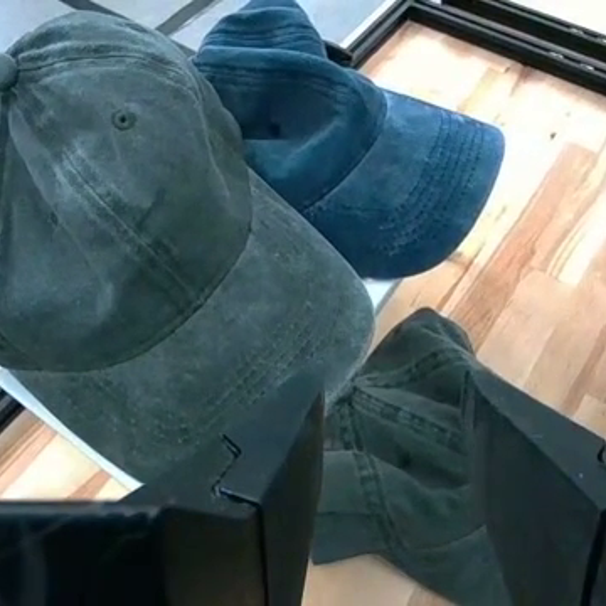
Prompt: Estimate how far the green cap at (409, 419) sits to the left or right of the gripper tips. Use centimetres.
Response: Close to 3.5 cm to the right.

